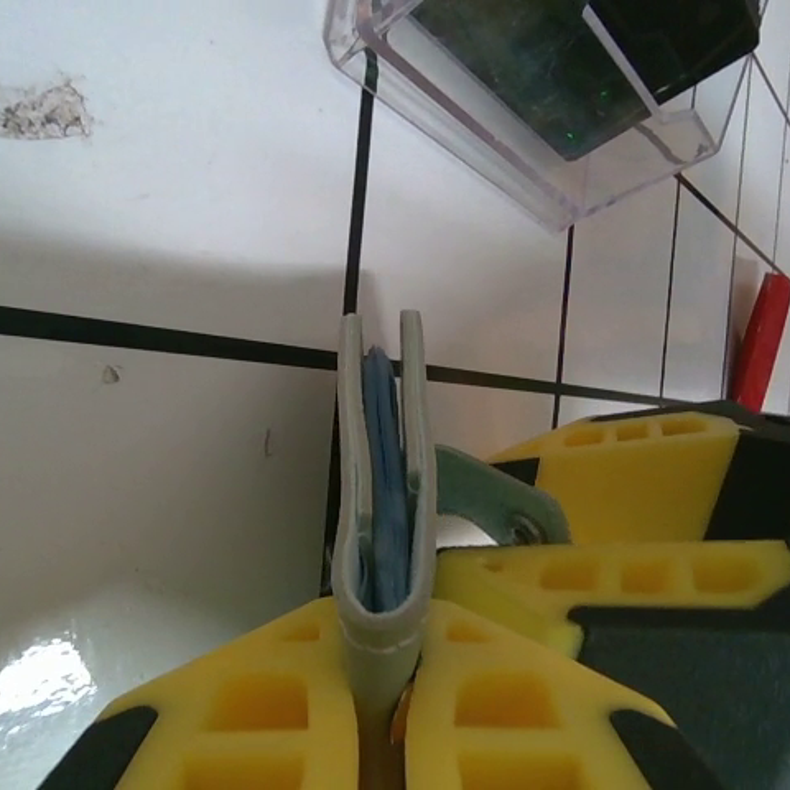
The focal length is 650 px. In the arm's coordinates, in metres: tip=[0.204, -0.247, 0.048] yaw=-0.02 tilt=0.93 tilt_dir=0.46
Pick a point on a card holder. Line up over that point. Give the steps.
Card holder: pixel (385, 478)
Spot straight below the gripper: (219, 573)
Gap right in the picture ≈ -0.003 m
Gap up in the picture ≈ 0.025 m
Picture right, in the arm's axes = (cos(yaw), sin(yaw)) = (cos(-0.02), sin(-0.02)) = (1.000, -0.020)
Picture up, in the arm's axes = (-sin(yaw), cos(yaw)) = (0.020, 1.000)
Move = gap right * picture right + gap up * picture up = -0.003 * (1.000, -0.020) + 0.025 * (0.020, 1.000) = (-0.003, 0.025) m
Target = tip + move = (0.204, -0.247) + (-0.003, 0.025) = (0.201, -0.222) m
Distance to move = sqrt((-0.003)^2 + 0.025^2) = 0.025 m
Lined up already (within 0.02 m)? 0.025 >= 0.02, so no
